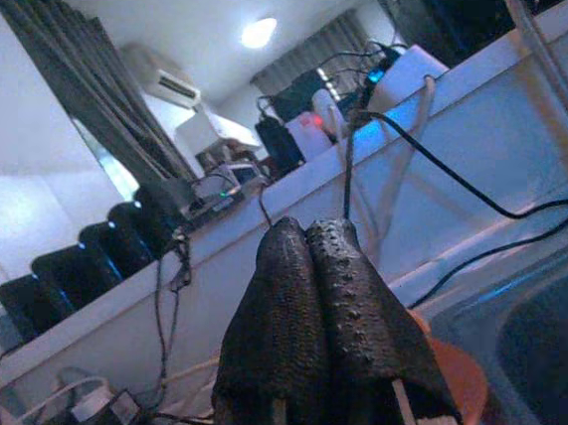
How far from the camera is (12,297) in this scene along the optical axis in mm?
654

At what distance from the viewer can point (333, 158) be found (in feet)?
1.653

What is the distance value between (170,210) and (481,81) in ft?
1.521

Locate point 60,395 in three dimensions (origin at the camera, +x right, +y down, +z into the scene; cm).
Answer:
(-33.0, 27.1, 58.5)

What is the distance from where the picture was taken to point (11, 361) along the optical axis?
0.621 metres

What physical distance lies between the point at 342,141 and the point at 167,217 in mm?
298

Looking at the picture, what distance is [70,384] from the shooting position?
1.995ft

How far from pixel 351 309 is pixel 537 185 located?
1.708ft

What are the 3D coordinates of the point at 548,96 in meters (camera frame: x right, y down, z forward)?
(0.306, -0.134, 0.470)

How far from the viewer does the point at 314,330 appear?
0.204 ft

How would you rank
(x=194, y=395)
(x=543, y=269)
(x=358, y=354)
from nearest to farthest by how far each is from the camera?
(x=358, y=354) < (x=543, y=269) < (x=194, y=395)

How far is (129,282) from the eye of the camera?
22.67 inches

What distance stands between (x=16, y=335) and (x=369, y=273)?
0.834 metres

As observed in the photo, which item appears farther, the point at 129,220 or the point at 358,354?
the point at 129,220

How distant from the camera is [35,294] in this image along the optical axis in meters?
0.665

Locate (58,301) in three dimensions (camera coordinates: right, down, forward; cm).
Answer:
(-36.6, 14.4, 64.1)

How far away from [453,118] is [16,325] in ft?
2.399

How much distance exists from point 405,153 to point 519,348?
0.239 metres

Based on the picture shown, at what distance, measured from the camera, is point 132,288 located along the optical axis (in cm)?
57.7

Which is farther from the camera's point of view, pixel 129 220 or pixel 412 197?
pixel 129 220

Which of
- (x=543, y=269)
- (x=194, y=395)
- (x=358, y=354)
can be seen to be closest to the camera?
(x=358, y=354)

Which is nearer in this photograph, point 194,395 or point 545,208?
point 545,208

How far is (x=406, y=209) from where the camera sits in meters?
0.511
